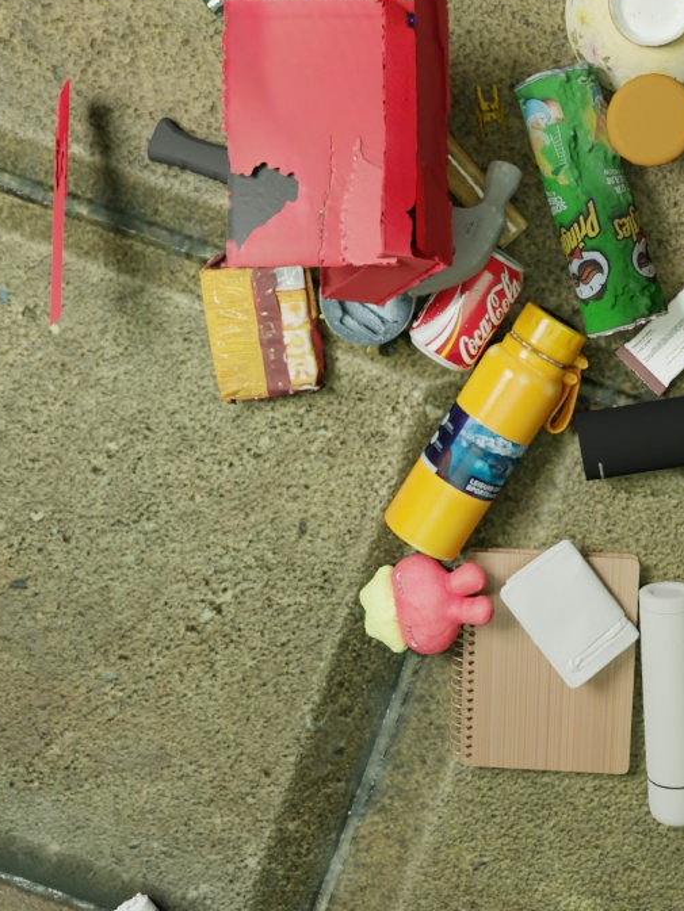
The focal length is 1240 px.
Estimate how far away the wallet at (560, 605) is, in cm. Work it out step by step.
Opposite edges: (530, 560), (608, 664)
Actual size parallel to the image plane ≈ 11.6 cm
Size in the image = √((608 − 530)² + (664 − 560)²) = 130 px
Distance = focal length × actual size ÷ size in the image = 1240 × 11.6 ÷ 130 = 110.6 cm
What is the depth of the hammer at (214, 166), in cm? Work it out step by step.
Opposite edges: (159, 123), (478, 269)
Actual size parallel to the image plane ≈ 29.6 cm
Size in the image = √((478 − 159)² + (269 − 123)²) = 351 px
Distance = focal length × actual size ÷ size in the image = 1240 × 29.6 ÷ 351 = 104.6 cm
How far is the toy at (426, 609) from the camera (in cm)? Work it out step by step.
Opposite edges: (360, 604), (493, 604)
Actual size parallel to the image plane ≈ 12.1 cm
Size in the image = 493 − 360 = 133 px
Distance = focal length × actual size ÷ size in the image = 1240 × 12.1 ÷ 133 = 112.8 cm
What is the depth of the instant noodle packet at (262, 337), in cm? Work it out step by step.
Opposite edges: (223, 255), (223, 400)
Actual size parallel to the image plane ≈ 12.9 cm
Size in the image = 400 − 255 = 145 px
Distance = focal length × actual size ÷ size in the image = 1240 × 12.9 ÷ 145 = 110.3 cm
